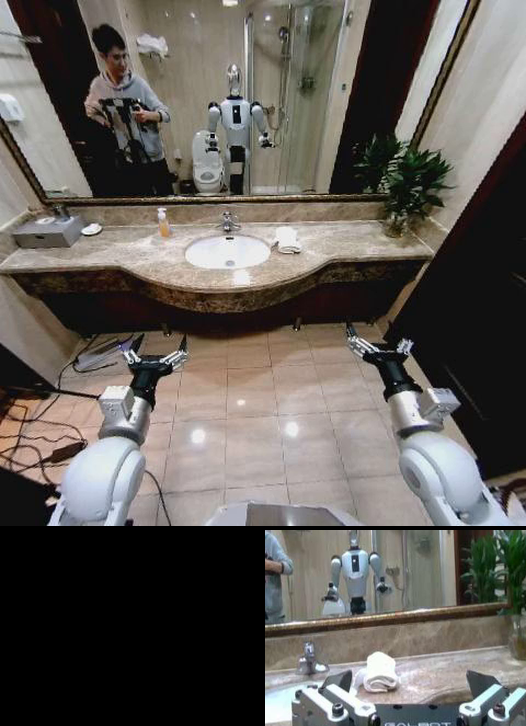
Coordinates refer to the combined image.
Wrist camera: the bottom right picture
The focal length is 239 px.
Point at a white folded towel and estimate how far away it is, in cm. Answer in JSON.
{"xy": [379, 672], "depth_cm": 84.8}
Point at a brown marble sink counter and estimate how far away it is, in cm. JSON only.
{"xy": [454, 675], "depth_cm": 92.9}
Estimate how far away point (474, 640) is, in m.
1.178
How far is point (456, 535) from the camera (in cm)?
219.0
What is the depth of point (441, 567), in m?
2.682
